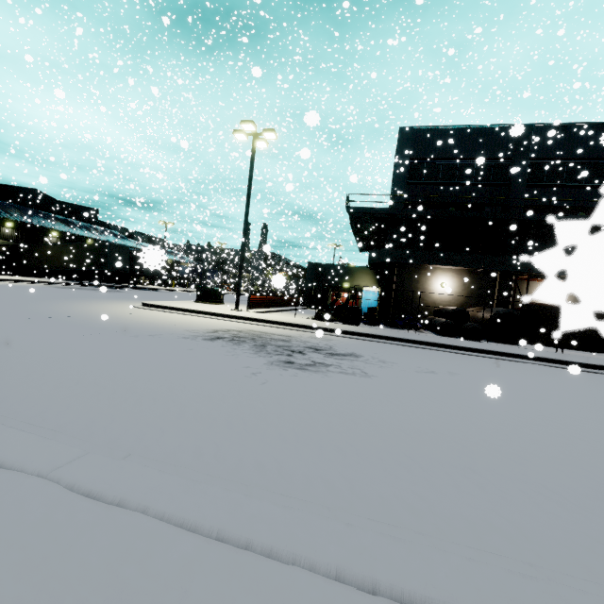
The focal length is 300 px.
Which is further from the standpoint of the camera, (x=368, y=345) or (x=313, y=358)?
(x=368, y=345)

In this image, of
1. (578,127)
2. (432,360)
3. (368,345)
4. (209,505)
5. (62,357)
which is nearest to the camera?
(209,505)

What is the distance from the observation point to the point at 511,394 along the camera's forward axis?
253 inches

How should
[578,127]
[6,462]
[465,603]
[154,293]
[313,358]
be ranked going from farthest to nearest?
1. [154,293]
2. [578,127]
3. [313,358]
4. [6,462]
5. [465,603]

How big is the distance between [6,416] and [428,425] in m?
4.83

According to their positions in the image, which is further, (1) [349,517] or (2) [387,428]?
(2) [387,428]

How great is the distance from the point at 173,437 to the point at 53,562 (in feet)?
5.63

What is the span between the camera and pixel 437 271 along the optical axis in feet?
74.6

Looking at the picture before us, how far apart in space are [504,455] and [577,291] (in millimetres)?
4329

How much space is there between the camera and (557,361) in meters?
11.2

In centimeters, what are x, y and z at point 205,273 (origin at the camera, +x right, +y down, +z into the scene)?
(-2294, -683, 7162)

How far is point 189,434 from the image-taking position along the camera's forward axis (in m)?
3.18

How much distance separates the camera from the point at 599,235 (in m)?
0.21

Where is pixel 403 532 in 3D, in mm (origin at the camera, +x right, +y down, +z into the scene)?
(683, 1553, 2033)

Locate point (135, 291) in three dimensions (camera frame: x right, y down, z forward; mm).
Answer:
(-17176, -1119, 31141)

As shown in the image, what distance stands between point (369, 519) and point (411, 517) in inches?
16.8

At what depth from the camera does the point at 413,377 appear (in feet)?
22.8

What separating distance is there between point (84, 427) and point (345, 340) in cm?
963

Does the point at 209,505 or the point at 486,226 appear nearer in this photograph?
the point at 209,505

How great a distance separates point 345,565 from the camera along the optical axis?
4.86 ft

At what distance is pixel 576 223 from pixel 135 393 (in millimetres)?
4816

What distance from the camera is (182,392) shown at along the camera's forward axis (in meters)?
4.36

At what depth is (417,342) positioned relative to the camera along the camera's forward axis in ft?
40.4
